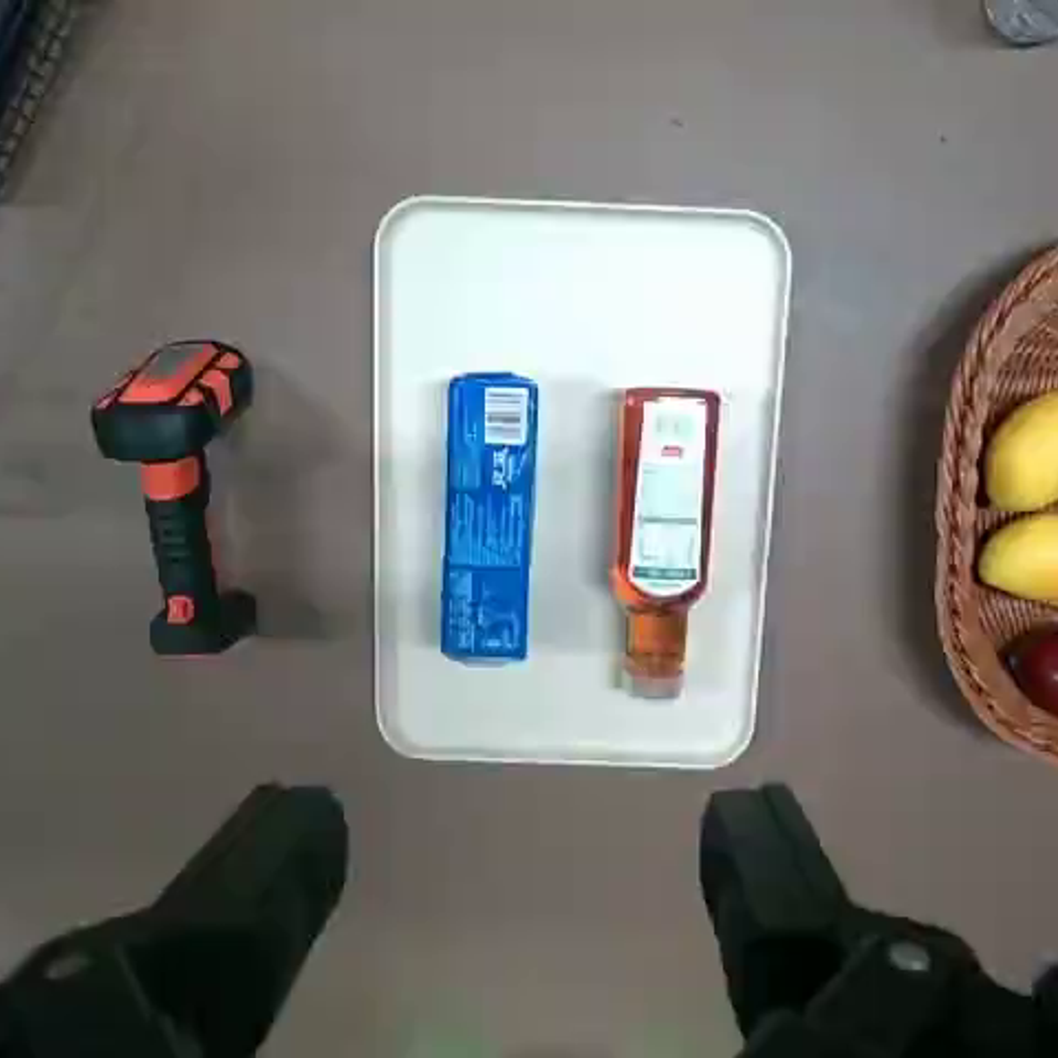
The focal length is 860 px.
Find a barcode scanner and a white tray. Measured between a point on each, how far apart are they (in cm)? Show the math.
Barcode scanner: at (159, 417), depth ≈ 47.8 cm
White tray: at (585, 298), depth ≈ 55.1 cm
Gap across the image ≈ 25.5 cm
Depth gap = 55.1 - 47.8 = 7.3 cm
Straight-line distance = sqrt(gap across the image^2 + depth gap^2) = sqrt(25.5^2 + 7.3^2) = 26.5 cm
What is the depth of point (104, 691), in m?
0.602
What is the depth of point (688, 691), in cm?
60.0
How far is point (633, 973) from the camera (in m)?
0.642
